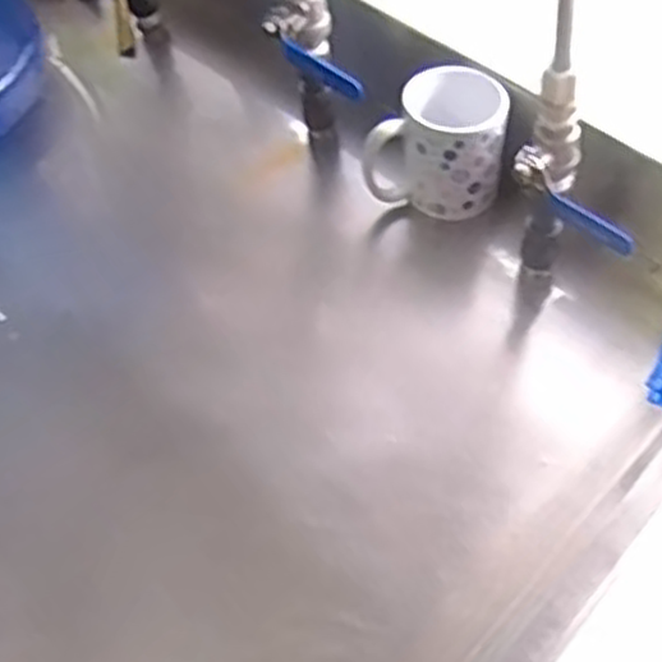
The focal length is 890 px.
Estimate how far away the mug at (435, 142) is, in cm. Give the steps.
Endpoints: (442, 65), (442, 220)
True span: about 12.6 cm
Apparent span = 220 - 65 = 155 px
Distance from the camera = focal length * true span / apparent span = 890 * 12.6 / 155 = 72.3 cm
